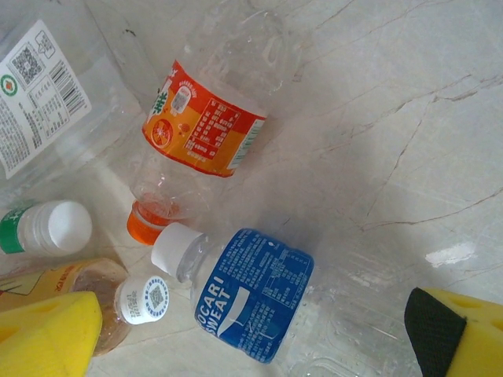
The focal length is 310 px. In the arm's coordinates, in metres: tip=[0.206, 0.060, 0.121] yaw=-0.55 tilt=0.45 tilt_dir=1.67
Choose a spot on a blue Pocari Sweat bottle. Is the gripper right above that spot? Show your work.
Blue Pocari Sweat bottle: pixel (248, 278)
Going straight down, the gripper lands at: (300, 225)
Offset right in the image ~ -0.018 m
Offset up in the image ~ -0.016 m
Image right, in the arm's axes = (cos(yaw), sin(yaw)) = (cos(-0.55), sin(-0.55)) = (0.853, -0.523)
Image up, in the arm's axes = (-sin(yaw), cos(yaw)) = (0.523, 0.853)
Move = offset right * image right + offset up * image up = -0.018 * (0.853, -0.523) + (-0.016) * (0.523, 0.853) = (-0.024, -0.004) m
New position = tip + move = (0.206, 0.060) + (-0.024, -0.004) = (0.182, 0.056) m
Length of the move = sqrt((-0.024)**2 + (-0.004)**2) = 0.024 m
Lined up (within 0.02 m)? 0.024 >= 0.02, so no
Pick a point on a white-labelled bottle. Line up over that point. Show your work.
White-labelled bottle: pixel (55, 228)
Going straight down, the gripper lands at: (300, 225)
Offset right in the image ~ -0.161 m
Offset up in the image ~ -0.003 m
Image right, in the arm's axes = (cos(yaw), sin(yaw)) = (cos(-0.55), sin(-0.55)) = (0.853, -0.523)
Image up, in the arm's axes = (-sin(yaw), cos(yaw)) = (0.523, 0.853)
Move = offset right * image right + offset up * image up = -0.161 * (0.853, -0.523) + (-0.003) * (0.523, 0.853) = (-0.139, 0.082) m
New position = tip + move = (0.206, 0.060) + (-0.139, 0.082) = (0.067, 0.142) m
Length of the move = sqrt((-0.139)**2 + 0.082**2) = 0.161 m
Lined up to begin with (within 0.02 m)? 0.161 >= 0.02, so no
